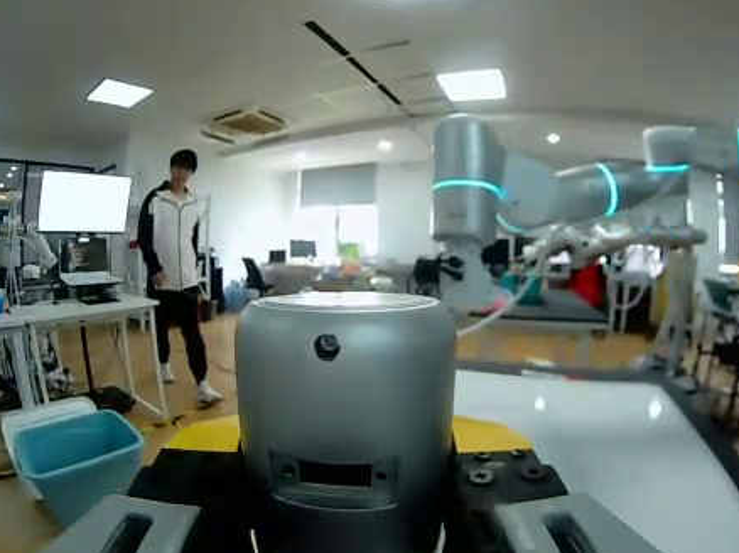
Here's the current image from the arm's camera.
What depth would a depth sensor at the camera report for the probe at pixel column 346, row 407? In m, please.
0.07 meters

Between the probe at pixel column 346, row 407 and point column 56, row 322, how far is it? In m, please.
1.77 meters

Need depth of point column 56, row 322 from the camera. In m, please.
1.14 meters

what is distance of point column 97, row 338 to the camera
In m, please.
3.16 meters

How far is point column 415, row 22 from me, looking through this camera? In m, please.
2.04 meters

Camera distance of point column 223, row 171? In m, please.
5.08 meters

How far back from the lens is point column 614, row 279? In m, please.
3.76 meters

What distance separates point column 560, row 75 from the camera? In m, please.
2.50 meters

